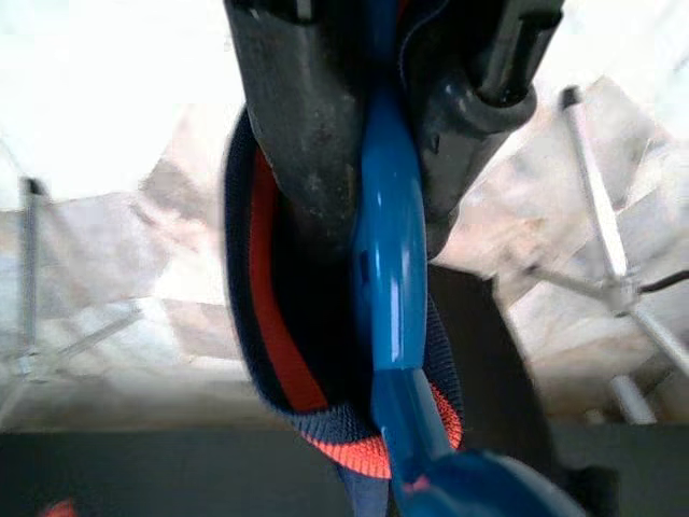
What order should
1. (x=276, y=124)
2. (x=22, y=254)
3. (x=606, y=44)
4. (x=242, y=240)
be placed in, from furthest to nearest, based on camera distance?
1. (x=22, y=254)
2. (x=606, y=44)
3. (x=242, y=240)
4. (x=276, y=124)

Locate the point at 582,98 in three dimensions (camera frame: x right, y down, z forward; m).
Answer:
(0.442, -0.305, 0.789)

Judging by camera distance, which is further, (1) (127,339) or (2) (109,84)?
(1) (127,339)

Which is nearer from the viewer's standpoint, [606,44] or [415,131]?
[415,131]

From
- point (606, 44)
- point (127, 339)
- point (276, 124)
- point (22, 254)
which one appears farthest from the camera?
point (127, 339)

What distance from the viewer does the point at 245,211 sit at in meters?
0.078

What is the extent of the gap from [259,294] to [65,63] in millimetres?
856

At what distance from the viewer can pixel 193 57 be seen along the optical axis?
0.718 meters

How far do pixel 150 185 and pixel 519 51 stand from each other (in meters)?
0.941

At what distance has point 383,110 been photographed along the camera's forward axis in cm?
6.1

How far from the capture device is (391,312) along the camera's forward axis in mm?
66

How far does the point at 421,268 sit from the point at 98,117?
901 millimetres

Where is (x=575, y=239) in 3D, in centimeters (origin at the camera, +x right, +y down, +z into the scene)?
(55.1, -5.6, 101.8)

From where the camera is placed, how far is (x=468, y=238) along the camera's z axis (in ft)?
3.314

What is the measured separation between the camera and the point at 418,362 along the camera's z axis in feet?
0.229

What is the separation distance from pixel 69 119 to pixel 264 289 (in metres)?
0.905

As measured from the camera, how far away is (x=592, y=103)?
79.5 cm

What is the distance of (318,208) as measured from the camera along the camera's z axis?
0.070 metres

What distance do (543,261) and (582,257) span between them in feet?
0.319

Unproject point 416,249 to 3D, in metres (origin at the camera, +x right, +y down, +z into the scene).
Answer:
(0.010, -0.002, 0.063)

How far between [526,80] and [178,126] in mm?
848

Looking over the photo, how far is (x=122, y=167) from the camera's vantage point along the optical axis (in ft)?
2.815

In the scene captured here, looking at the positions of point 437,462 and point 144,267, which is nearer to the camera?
point 437,462
